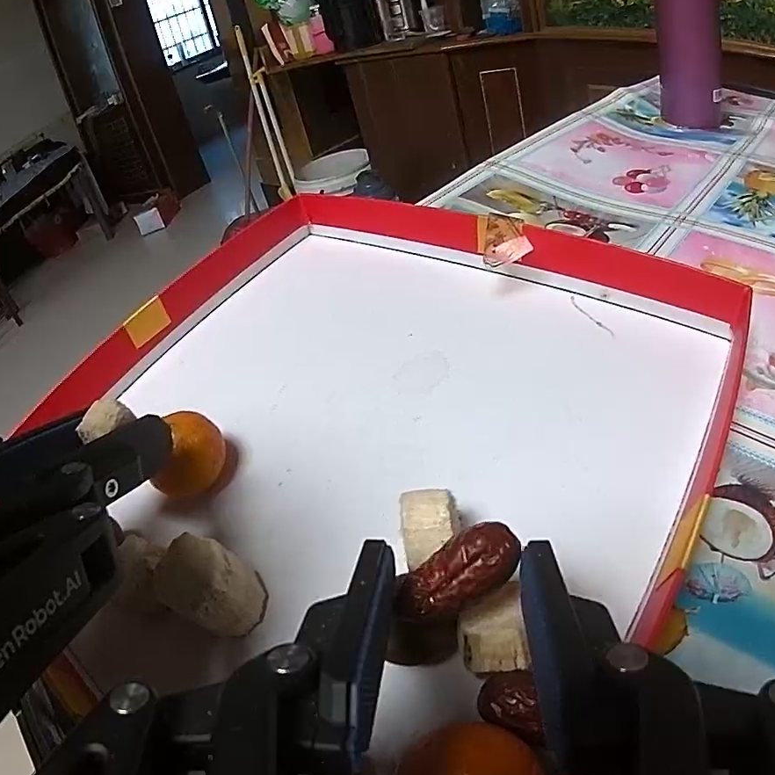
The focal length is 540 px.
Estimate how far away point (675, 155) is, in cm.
37.2
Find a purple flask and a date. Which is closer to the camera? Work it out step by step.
Purple flask: pixel (692, 69), depth ≈ 38.2 cm
Date: pixel (478, 557), depth ≈ 11.8 cm
Compare the depths: 11.8 < 38.2
Closer: date
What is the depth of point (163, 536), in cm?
17.8
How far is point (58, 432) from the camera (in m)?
0.140
